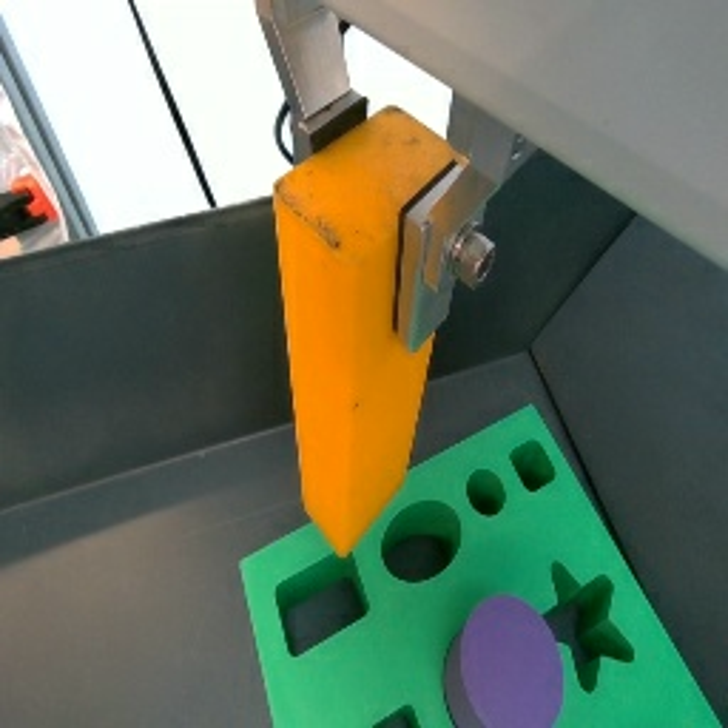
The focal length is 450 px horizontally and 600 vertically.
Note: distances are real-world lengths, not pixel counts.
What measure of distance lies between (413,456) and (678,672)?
0.198 meters

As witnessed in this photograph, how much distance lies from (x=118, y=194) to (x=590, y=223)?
0.385 m

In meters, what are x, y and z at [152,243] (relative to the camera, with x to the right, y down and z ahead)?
(-0.133, -0.059, 0.288)

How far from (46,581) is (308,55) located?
0.352 meters

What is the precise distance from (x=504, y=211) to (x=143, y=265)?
0.863ft

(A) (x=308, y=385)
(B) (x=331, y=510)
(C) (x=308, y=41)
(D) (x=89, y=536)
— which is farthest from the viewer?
(D) (x=89, y=536)

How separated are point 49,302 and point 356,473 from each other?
23.4cm

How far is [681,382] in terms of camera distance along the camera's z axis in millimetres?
324

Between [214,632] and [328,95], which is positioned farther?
[214,632]

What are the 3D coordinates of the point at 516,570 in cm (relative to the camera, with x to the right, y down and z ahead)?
(10.3, 9.9, 28.3)

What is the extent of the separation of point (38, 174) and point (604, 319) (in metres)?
0.431

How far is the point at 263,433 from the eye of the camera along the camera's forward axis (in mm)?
382

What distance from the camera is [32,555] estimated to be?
33.4 cm

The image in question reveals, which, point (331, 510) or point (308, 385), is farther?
point (331, 510)

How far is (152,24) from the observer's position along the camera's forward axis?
0.948ft

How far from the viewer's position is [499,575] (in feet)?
0.923

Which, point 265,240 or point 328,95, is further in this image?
point 265,240

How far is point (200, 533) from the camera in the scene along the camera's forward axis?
343 millimetres

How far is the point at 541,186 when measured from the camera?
337mm

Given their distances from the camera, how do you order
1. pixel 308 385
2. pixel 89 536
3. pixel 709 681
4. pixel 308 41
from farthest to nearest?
pixel 89 536 > pixel 709 681 > pixel 308 385 > pixel 308 41

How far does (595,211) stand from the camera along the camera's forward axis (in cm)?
36.0

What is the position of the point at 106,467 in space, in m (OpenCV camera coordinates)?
(-0.202, 0.063, 0.358)

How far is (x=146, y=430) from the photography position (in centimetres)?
35.2
